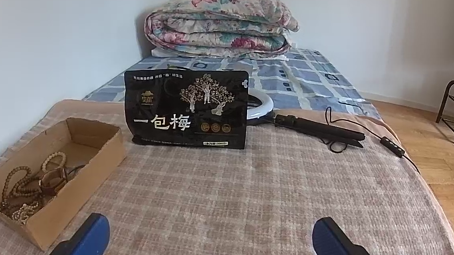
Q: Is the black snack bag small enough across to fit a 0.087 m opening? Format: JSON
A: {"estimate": false}
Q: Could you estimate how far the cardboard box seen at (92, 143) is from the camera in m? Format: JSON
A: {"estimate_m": 0.472}
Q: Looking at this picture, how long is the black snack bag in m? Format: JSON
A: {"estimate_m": 0.231}
